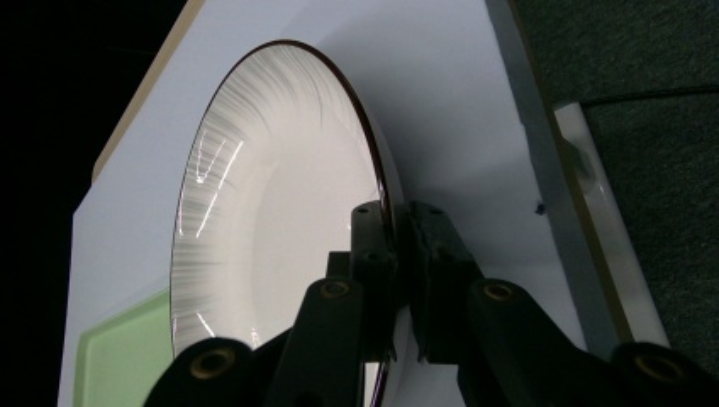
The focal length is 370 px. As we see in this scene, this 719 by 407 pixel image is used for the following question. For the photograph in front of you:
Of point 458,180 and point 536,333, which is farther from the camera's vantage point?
point 458,180

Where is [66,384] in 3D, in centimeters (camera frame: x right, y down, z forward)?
(-45.5, 28.2, 57.1)

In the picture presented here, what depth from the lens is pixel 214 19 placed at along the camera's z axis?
285mm

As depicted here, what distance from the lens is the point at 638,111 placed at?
57.3cm

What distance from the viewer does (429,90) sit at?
0.446ft

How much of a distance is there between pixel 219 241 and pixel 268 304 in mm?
53

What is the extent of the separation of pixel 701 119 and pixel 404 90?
60.6cm

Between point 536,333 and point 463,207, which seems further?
point 463,207

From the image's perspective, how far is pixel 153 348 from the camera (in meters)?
0.306

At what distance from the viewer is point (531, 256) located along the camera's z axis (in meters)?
0.106

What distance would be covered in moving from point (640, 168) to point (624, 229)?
0.097 m

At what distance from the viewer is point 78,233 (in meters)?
0.641

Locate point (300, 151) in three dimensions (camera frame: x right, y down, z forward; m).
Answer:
(-0.027, -0.024, 0.171)

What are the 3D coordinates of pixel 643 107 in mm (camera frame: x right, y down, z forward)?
(443, -149, 569)

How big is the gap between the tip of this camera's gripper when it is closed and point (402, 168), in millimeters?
32

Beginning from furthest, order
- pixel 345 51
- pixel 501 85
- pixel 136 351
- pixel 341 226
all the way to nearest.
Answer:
pixel 136 351, pixel 345 51, pixel 341 226, pixel 501 85

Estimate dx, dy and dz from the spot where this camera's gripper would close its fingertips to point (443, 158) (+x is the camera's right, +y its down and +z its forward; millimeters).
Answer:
(21, -22, 17)

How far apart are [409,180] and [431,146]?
15 mm

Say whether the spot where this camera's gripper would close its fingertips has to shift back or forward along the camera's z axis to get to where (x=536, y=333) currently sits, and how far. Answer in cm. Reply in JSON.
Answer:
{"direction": "back", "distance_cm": 5.7}

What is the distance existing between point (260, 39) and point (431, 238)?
0.660ft

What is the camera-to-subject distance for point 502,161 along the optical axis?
0.376 feet

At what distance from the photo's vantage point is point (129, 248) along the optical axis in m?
0.395

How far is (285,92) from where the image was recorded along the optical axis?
163 mm

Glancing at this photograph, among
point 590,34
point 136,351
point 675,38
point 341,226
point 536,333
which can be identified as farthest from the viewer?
point 590,34

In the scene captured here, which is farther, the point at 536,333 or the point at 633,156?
the point at 633,156

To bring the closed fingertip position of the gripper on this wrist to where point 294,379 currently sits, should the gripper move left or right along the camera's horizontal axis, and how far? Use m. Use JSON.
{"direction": "left", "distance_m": 0.018}

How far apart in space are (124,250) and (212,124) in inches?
11.78
